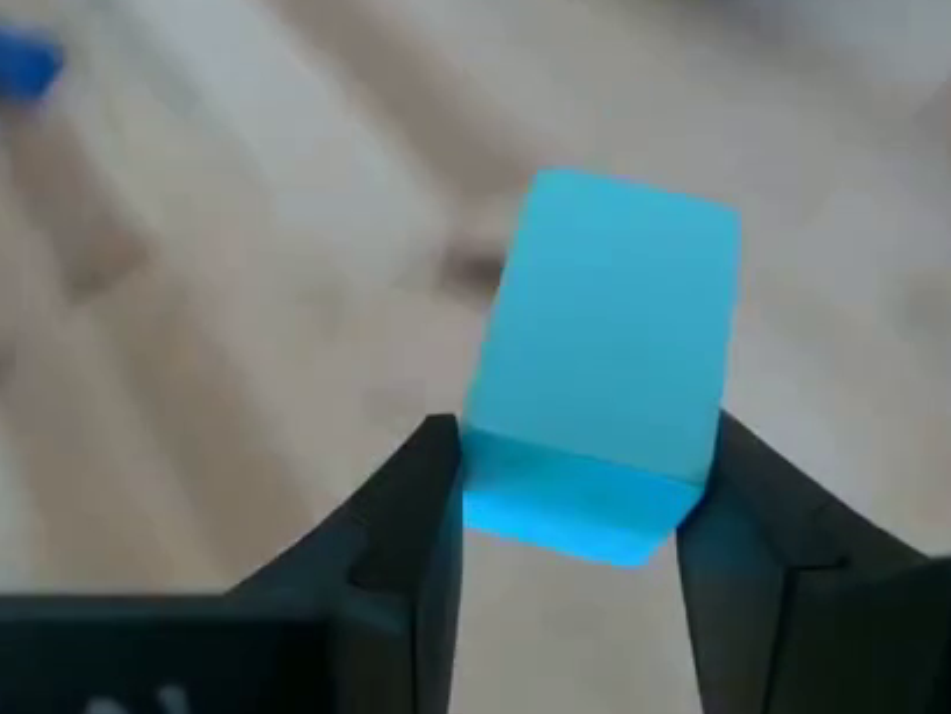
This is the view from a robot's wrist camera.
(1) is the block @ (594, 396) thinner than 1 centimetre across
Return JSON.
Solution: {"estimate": false}
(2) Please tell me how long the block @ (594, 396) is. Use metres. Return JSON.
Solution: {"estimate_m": 0.054}
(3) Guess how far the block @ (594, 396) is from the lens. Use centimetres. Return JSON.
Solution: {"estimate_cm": 9.5}
